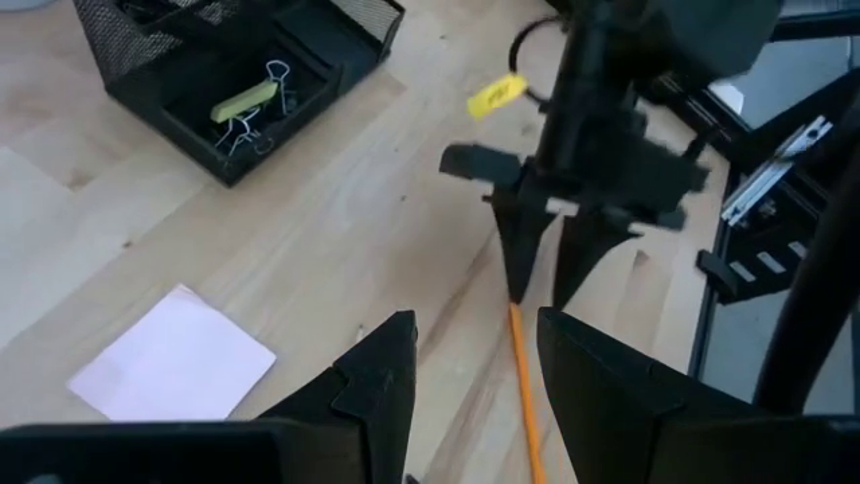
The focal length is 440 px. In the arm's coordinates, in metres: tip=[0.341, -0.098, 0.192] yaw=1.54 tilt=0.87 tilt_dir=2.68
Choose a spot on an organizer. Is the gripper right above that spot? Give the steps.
Organizer: pixel (183, 51)
Where the gripper would land: (311, 393)
Error right in the image ≈ -0.108 m
Error up in the image ≈ 0.180 m
Image right, in the arm's axes = (cos(yaw), sin(yaw)) = (cos(1.54), sin(1.54)) = (0.031, 1.000)
Image up, in the arm's axes = (-sin(yaw), cos(yaw)) = (-1.000, 0.031)
Move = error right * image right + error up * image up = -0.108 * (0.031, 1.000) + 0.180 * (-1.000, 0.031) = (-0.183, -0.102) m
Target = tip + move = (0.341, -0.098) + (-0.183, -0.102) = (0.158, -0.200) m
Length of the move = sqrt((-0.183)^2 + (-0.102)^2) = 0.210 m
Lined up (within 0.02 m)? 0.210 >= 0.02, so no
